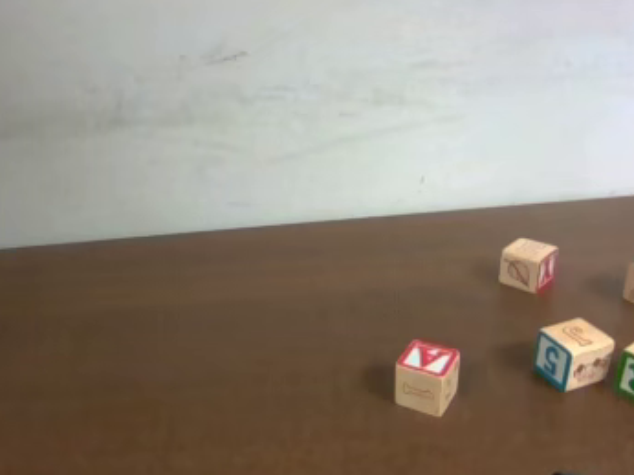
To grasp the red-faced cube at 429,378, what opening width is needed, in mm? 38
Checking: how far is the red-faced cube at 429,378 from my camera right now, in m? 0.345
